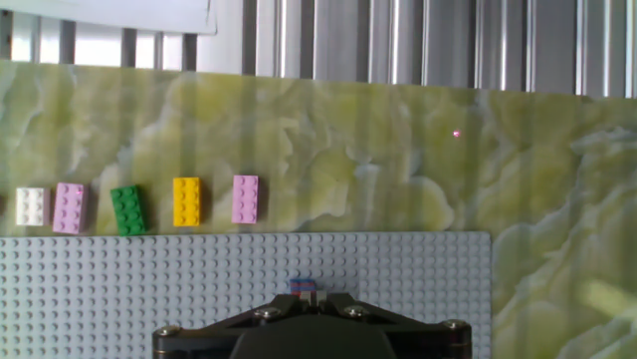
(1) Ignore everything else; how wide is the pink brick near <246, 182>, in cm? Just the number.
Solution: 1.6
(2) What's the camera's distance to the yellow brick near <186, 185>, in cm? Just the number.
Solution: 29.4
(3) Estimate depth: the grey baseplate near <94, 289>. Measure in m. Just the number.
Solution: 0.296
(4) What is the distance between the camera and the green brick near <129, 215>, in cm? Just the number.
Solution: 29.0
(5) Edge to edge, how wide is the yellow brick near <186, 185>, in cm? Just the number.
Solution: 1.6
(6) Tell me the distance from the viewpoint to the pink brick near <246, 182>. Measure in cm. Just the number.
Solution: 29.8
